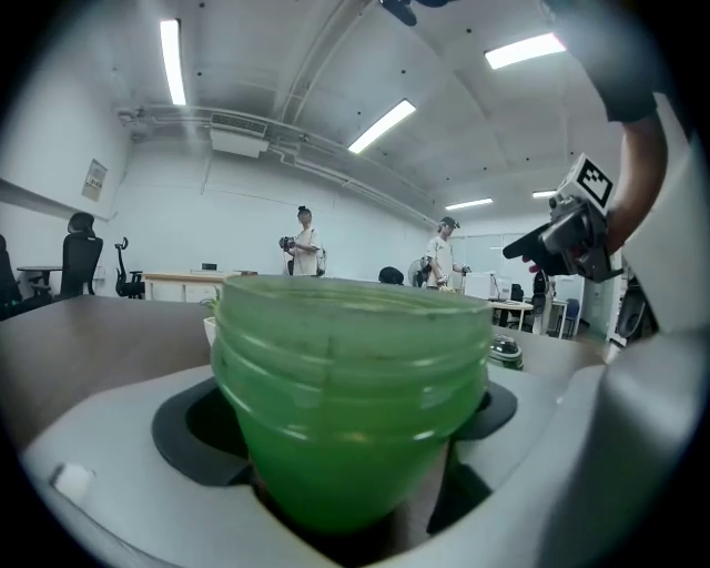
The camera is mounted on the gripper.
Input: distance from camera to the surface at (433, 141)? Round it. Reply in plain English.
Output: The distance between the lens and the surface at (433, 141) is 2.7 metres.
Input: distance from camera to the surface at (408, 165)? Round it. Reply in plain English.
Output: The distance between the lens and the surface at (408, 165) is 3.6 metres.
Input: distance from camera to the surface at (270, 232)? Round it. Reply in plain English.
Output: The distance between the lens and the surface at (270, 232) is 2.9 metres.
